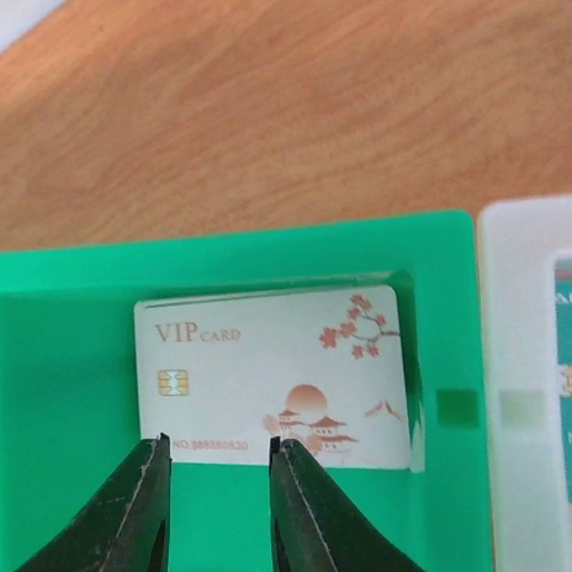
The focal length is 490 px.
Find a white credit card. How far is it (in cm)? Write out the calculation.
Pixel: (239, 370)
Edges: (139, 390), (404, 376)
Size in pixels = sqrt((404 - 139)^2 + (390 - 376)^2) = 265 px
Physical size ≈ 9.0 cm
Distance = focal length * physical size / size in pixels = 490 * 9.0 / 265 = 16.6 cm
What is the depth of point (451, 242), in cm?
8.6
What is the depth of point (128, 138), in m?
0.20
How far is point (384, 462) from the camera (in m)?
0.15
